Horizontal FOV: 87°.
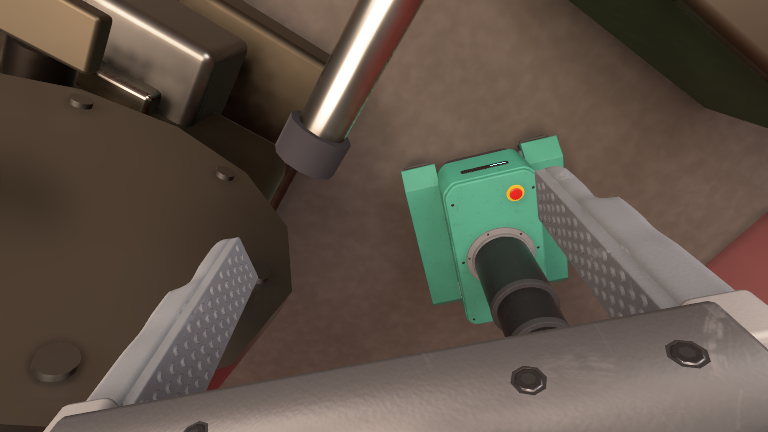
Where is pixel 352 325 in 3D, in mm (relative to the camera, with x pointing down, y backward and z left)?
(437, -1612, 126)

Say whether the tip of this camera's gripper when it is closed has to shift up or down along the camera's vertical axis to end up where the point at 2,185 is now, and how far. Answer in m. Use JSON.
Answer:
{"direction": "up", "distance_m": 0.030}

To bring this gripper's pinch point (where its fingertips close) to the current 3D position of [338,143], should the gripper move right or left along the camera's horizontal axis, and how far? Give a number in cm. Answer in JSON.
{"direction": "left", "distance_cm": 4.8}

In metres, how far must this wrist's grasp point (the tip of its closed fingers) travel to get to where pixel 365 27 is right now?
0.267

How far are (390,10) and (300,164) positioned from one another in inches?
6.48

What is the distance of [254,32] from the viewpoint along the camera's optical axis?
0.944 m

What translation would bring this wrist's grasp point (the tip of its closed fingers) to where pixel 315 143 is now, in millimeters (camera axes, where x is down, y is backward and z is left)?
(-75, -242, 68)

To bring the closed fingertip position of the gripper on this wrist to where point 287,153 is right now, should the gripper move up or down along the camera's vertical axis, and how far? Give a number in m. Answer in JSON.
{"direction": "up", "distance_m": 0.067}

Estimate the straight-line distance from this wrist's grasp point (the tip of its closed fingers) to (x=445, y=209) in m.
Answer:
0.979

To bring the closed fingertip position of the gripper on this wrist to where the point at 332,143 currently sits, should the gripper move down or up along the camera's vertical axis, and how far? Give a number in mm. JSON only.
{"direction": "up", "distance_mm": 77}

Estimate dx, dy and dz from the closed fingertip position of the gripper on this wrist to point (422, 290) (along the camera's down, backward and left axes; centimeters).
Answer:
(27.9, -138.0, -14.5)

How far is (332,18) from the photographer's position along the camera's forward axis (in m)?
1.093

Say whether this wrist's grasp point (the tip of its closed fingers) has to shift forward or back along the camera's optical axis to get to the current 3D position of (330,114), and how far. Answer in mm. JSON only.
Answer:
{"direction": "forward", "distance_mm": 238}

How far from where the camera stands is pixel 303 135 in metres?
0.395

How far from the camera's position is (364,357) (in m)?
1.696

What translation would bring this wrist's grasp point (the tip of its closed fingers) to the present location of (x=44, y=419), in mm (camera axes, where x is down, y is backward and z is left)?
(111, -77, 194)

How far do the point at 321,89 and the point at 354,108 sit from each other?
36mm

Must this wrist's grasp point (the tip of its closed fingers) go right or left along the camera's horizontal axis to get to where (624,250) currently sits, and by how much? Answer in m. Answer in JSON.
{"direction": "right", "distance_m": 0.055}

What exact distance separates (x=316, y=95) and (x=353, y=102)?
0.121 feet

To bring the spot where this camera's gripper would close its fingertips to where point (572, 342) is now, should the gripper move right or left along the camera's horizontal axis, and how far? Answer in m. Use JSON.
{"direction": "right", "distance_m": 0.027}
